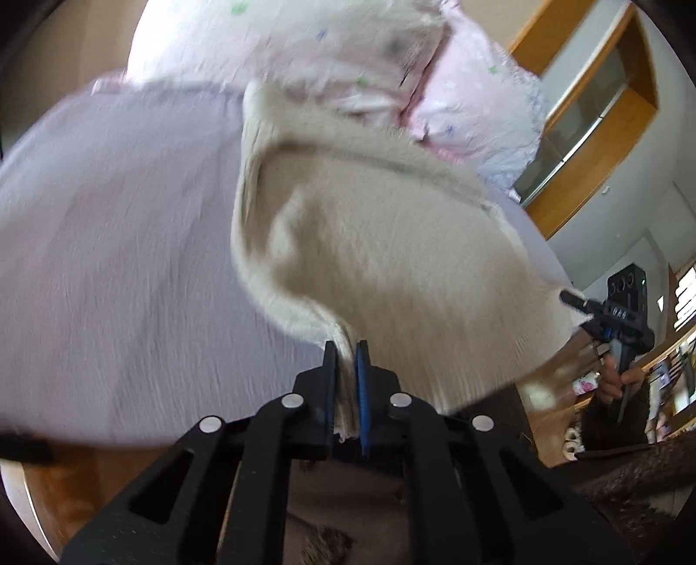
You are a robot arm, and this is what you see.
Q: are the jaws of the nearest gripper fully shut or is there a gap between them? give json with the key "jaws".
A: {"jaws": "slight gap, with fabric between them"}
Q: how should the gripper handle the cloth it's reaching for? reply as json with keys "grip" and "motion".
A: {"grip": "pinch the edge firmly between both jaws", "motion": "lift slowly and keep it from snagging or bunching up"}
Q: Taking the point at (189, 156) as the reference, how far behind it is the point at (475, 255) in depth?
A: 102 millimetres.
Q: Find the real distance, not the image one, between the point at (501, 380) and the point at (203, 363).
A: 221 millimetres.
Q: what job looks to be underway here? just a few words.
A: folding or spreading cloth on a bed
